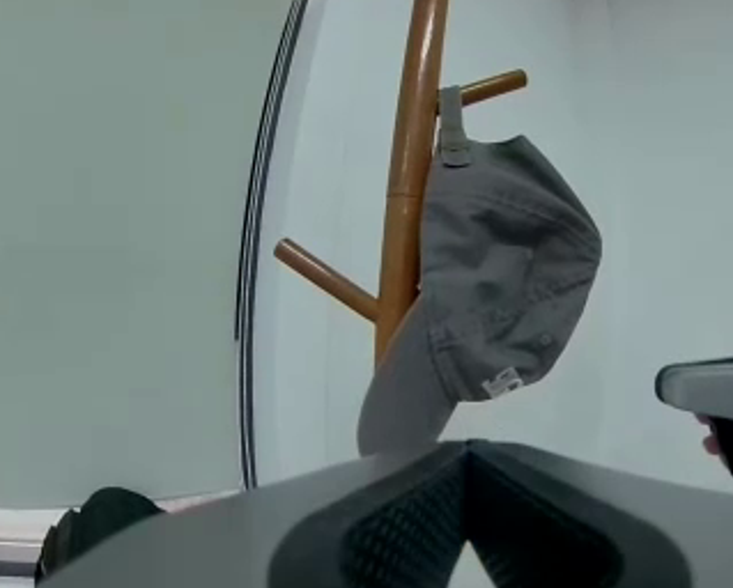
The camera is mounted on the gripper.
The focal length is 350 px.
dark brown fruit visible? No
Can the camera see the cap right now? Yes
